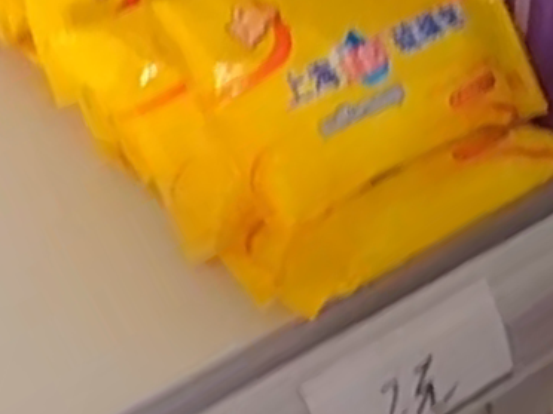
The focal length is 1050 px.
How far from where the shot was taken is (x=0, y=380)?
1.579 feet

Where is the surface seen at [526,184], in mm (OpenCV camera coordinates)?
(77, -7, 318)

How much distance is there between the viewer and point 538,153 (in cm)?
32.2

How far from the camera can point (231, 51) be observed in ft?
0.965

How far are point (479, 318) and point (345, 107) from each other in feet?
0.267

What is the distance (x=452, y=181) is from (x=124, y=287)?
20.9 centimetres

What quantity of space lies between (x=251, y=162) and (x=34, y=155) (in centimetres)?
20.6

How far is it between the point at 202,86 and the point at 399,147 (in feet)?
0.197

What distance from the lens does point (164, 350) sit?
479 millimetres

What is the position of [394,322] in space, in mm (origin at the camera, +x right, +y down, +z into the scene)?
(35, 35, 310)

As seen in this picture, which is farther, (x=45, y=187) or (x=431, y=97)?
(x=45, y=187)

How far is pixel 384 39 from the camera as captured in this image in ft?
1.012

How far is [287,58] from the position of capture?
0.296m

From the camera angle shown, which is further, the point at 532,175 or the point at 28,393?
the point at 28,393

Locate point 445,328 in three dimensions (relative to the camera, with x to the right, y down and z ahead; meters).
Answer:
(0.052, 0.038, 0.318)

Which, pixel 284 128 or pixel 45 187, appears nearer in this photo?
pixel 284 128

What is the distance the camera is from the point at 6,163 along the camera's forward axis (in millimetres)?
476

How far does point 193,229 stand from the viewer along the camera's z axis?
0.325 meters

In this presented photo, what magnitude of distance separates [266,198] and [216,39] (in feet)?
0.152

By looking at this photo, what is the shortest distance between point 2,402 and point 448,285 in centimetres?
24.8

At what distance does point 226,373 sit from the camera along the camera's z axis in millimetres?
289
